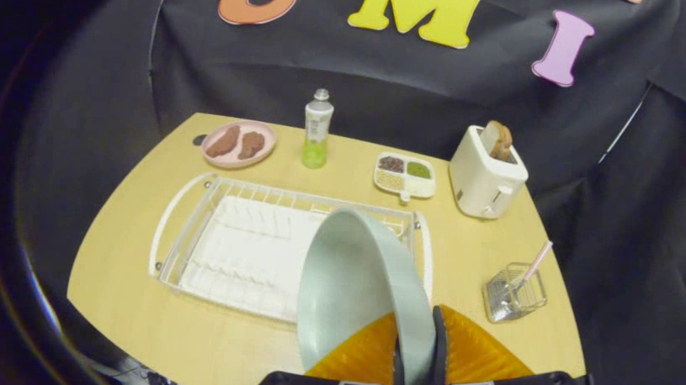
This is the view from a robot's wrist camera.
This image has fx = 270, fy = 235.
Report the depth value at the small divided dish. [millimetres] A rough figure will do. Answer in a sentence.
From the viewpoint of this photo, the small divided dish is 699 mm away.

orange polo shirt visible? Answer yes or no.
no

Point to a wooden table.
x=459, y=248

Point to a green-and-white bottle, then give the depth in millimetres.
x=316, y=129, 611 mm

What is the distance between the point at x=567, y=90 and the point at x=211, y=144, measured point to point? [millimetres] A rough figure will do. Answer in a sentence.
The segment joining the point at x=567, y=90 and the point at x=211, y=144 has a length of 1112 mm.

